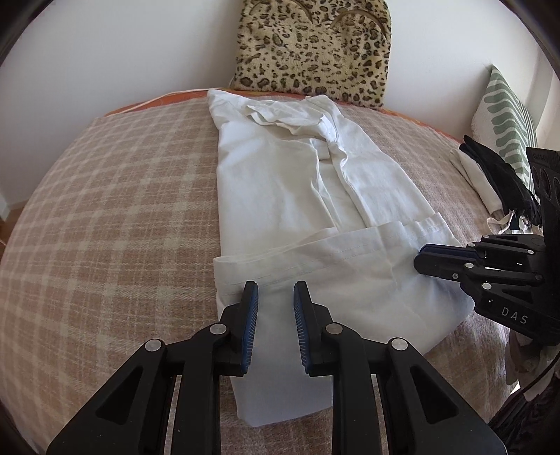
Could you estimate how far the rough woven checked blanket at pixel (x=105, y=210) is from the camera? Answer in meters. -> 0.151 meters
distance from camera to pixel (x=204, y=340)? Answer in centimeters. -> 6.9 centimeters
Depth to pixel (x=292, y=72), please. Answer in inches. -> 13.8 inches
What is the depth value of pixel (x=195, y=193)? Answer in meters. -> 0.170 meters
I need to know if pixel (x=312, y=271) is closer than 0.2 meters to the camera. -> Yes
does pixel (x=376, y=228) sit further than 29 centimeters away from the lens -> No
